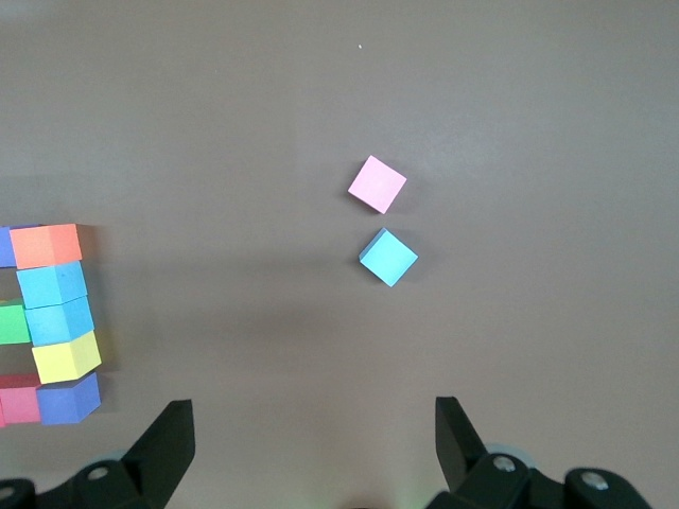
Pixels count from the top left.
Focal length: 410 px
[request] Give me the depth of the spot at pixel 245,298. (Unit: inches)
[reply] 26.4
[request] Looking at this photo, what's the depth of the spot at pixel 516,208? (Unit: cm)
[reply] 63.2
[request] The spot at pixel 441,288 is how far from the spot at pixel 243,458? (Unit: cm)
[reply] 45.3
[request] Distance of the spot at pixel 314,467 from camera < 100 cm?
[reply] Yes.
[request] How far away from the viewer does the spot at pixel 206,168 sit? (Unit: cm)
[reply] 64.0
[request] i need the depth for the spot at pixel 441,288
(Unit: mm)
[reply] 656
